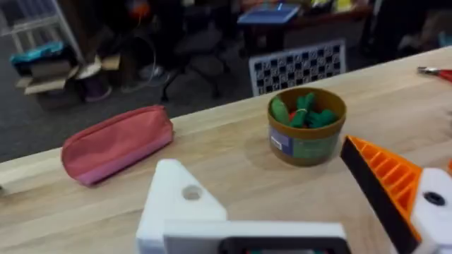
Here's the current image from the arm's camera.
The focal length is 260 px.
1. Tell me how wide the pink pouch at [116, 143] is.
4.4 inches.
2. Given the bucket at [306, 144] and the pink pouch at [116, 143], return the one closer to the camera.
The bucket.
